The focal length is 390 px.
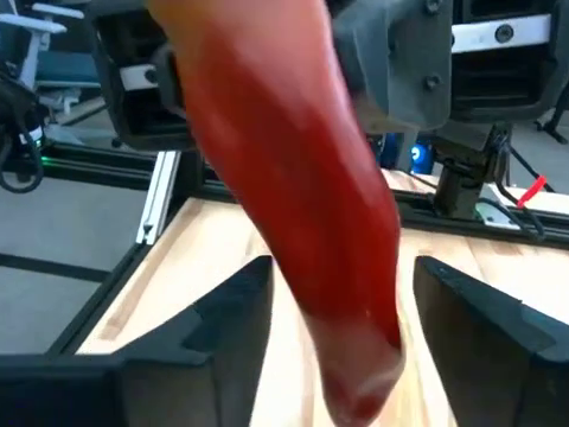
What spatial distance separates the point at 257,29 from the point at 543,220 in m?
0.603

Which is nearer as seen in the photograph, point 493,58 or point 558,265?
point 493,58

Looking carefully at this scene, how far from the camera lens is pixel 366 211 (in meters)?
0.070

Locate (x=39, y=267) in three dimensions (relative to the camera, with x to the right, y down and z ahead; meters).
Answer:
(-0.236, 0.052, 0.394)

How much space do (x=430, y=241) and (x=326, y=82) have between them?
1.497 feet

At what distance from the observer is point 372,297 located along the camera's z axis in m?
0.079

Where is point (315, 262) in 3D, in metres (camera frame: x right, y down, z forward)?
(0.006, 0.010, 0.076)

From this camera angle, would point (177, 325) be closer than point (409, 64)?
Yes

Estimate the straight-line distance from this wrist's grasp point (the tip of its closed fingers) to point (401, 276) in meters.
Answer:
0.333

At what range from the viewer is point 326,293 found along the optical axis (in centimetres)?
7.9

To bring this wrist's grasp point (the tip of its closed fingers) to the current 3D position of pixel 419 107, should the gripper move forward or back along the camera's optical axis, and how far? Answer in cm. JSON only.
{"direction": "forward", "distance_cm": 2.0}

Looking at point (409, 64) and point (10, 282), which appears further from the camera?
point (10, 282)

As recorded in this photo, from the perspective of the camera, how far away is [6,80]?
0.501m

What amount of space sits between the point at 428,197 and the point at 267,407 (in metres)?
0.373

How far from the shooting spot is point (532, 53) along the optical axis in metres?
0.135

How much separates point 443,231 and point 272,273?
0.451 meters

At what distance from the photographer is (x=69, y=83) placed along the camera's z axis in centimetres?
222.0

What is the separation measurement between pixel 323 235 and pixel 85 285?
0.363m

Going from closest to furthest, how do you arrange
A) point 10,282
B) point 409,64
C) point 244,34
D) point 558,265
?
1. point 244,34
2. point 409,64
3. point 10,282
4. point 558,265

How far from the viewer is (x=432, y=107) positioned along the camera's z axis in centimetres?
12.9

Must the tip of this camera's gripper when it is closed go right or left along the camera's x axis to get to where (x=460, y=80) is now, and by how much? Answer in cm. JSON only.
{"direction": "right", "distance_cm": 4.9}

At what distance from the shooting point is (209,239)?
17.81 inches

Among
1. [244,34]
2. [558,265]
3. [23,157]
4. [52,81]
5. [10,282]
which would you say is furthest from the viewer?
[52,81]

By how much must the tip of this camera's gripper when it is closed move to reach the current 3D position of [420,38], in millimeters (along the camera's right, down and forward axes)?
(23, -74, 11)

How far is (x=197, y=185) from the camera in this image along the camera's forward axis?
20.44 inches

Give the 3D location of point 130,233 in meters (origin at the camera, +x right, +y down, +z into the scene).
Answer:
(-0.171, 0.022, 0.450)
